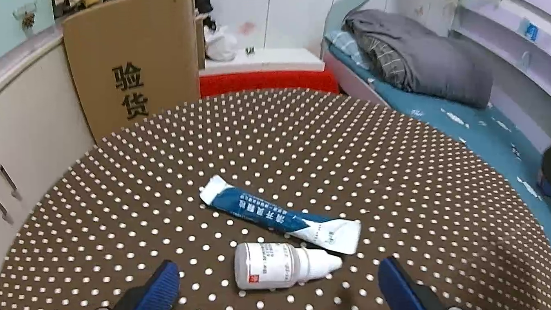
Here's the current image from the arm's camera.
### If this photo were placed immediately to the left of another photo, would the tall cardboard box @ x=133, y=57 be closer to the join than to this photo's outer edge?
no

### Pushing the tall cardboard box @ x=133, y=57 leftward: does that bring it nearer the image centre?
no

